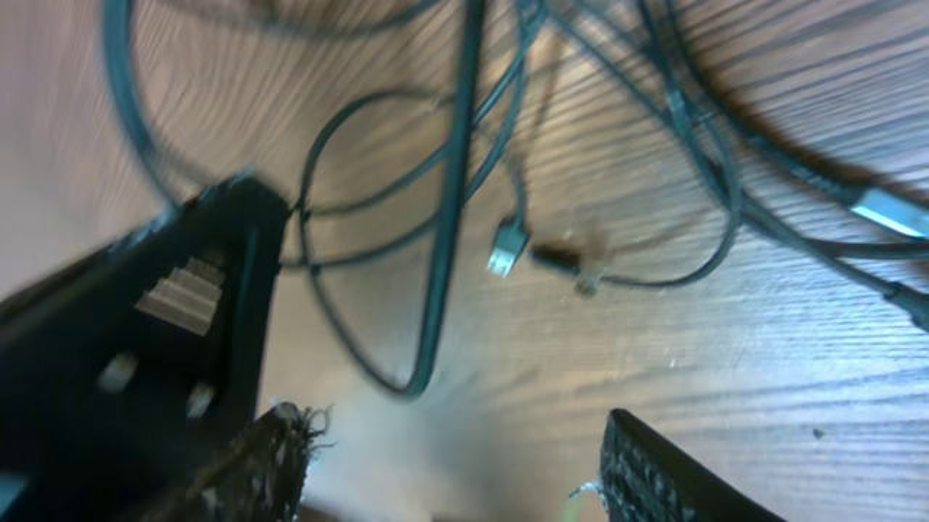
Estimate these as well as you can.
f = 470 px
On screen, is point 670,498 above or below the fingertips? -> below
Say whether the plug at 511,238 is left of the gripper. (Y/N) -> N
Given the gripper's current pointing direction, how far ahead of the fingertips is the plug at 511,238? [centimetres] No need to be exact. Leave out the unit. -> 15
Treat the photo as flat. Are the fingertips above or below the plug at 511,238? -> below
